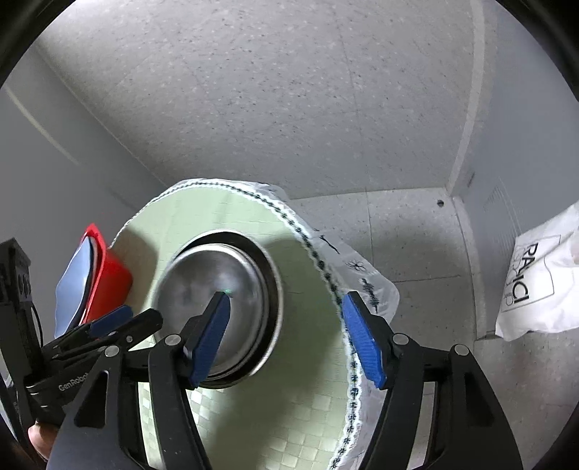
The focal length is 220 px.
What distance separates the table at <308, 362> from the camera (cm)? 18.6
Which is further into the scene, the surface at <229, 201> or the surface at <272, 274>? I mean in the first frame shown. surface at <229, 201>
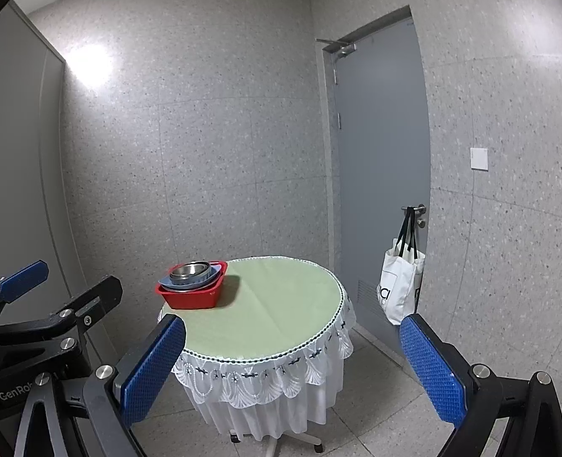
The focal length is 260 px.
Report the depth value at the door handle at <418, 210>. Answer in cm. 127.3
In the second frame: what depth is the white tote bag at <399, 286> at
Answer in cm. 130.1
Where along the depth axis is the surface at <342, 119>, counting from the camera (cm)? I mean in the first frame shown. 88.2
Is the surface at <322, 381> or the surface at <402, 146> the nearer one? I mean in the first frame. surface at <322, 381>
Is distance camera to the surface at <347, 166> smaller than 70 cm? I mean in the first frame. no
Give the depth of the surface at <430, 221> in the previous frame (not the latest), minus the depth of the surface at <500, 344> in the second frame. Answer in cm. 31.5
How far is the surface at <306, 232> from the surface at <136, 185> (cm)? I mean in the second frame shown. 127.8
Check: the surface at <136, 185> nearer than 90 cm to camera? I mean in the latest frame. no
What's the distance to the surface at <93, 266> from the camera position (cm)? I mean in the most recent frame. 136.7
